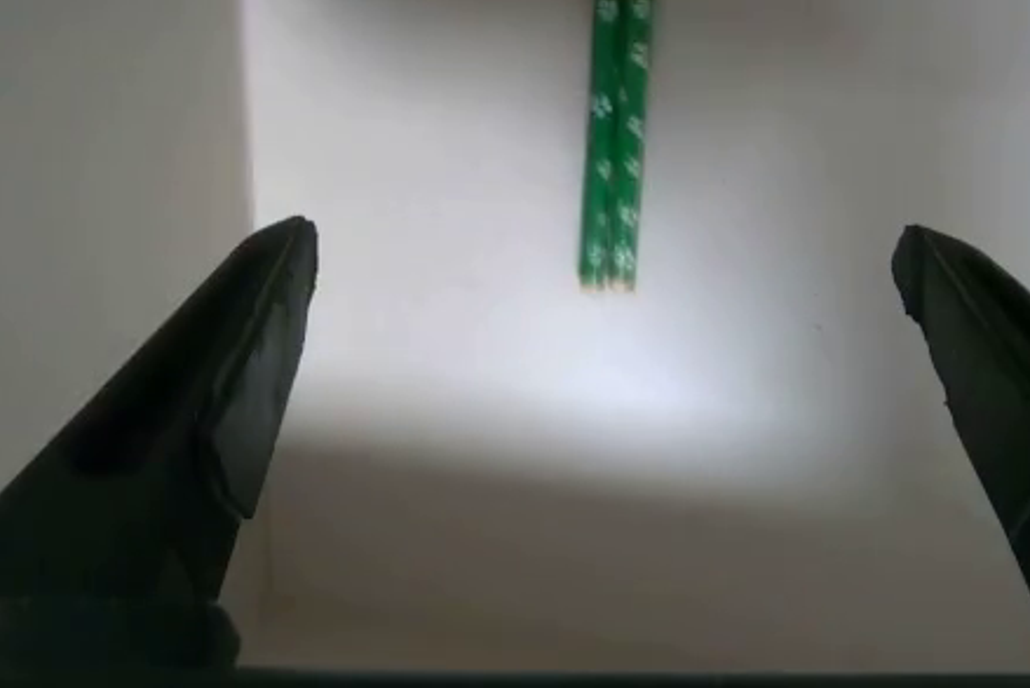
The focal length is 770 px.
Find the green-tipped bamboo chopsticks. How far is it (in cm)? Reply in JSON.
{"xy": [620, 78], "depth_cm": 20.3}
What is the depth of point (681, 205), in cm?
21.0
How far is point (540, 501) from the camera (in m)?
0.242
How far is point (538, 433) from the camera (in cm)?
23.4
